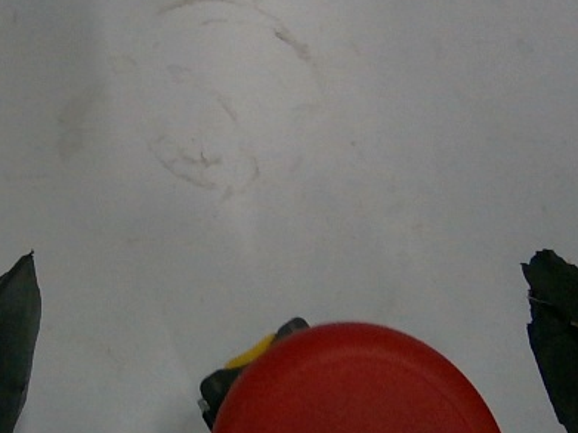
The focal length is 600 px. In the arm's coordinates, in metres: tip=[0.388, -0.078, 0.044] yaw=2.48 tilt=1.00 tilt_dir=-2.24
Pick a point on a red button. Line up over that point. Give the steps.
Red button: at (359, 420)
Going straight down, the gripper lands at: (263, 343)
Gap right in the image ~ 0.007 m
Gap up in the image ~ -0.021 m
Image right, in the arm's axes = (cos(yaw), sin(yaw)) = (cos(2.48), sin(2.48)) = (-0.789, 0.614)
Image up, in the arm's axes = (-sin(yaw), cos(yaw)) = (-0.614, -0.789)
Move = gap right * image right + gap up * image up = 0.007 * (-0.789, 0.614) + (-0.021) * (-0.614, -0.789) = (0.007, 0.021) m
New position = tip + move = (0.388, -0.078) + (0.007, 0.021) = (0.395, -0.057) m
Distance to move = sqrt(0.007**2 + 0.021**2) = 0.022 m
Lined up before moving (within 0.02 m)? 0.022 >= 0.02, so no
